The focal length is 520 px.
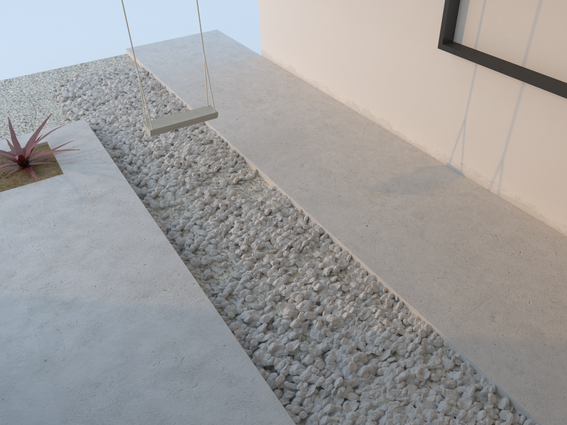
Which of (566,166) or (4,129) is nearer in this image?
(566,166)

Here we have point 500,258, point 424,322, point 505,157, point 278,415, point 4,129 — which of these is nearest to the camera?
point 278,415

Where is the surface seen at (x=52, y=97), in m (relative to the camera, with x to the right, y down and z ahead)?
(-2.10, -1.04, 4.80)

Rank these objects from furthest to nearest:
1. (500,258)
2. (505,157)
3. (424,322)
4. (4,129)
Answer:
(4,129) → (505,157) → (500,258) → (424,322)

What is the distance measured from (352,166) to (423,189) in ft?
1.71

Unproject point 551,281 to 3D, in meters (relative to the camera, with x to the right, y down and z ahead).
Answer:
(1.35, 0.35, 2.58)

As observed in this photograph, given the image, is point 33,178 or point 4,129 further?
point 4,129

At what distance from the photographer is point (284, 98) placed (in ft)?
14.8

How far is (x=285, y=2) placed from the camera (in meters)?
4.67

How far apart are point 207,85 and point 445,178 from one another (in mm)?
2426

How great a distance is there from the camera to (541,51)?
105 inches

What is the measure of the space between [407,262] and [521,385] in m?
0.85

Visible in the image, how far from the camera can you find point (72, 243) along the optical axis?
2.87 metres

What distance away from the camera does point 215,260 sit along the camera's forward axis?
9.40 feet

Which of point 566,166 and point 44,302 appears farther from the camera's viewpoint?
point 566,166

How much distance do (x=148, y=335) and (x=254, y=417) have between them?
66 centimetres

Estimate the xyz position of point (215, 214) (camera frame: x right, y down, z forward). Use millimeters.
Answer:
(-424, 14, 3243)

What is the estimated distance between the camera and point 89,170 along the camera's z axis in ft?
11.5

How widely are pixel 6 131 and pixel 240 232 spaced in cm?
252

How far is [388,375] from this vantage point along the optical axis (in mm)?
2171

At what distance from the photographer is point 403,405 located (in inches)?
81.1

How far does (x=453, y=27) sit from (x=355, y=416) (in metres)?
2.28

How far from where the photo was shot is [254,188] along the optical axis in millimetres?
3434
